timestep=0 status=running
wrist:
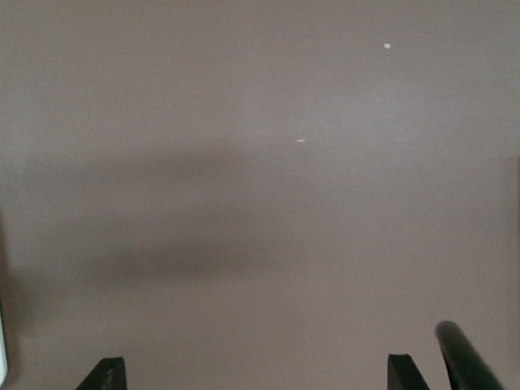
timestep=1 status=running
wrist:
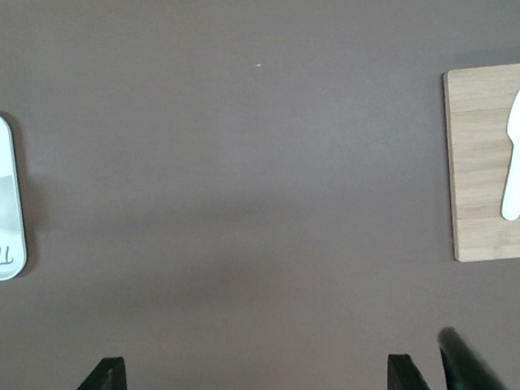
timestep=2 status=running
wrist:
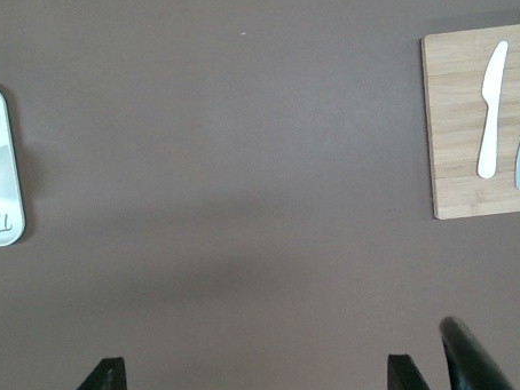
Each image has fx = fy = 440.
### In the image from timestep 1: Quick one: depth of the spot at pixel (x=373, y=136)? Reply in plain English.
Around 54.8 cm.

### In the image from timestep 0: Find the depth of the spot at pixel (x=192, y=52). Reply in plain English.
Roughly 44.0 cm.

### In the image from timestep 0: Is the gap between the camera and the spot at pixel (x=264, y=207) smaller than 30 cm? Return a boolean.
false

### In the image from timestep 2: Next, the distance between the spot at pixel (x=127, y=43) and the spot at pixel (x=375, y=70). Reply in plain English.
That's roughly 32.3 cm.

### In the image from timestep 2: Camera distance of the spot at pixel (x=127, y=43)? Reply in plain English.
58.7 cm from the camera.

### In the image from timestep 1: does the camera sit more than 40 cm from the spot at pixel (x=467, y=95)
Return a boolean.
true

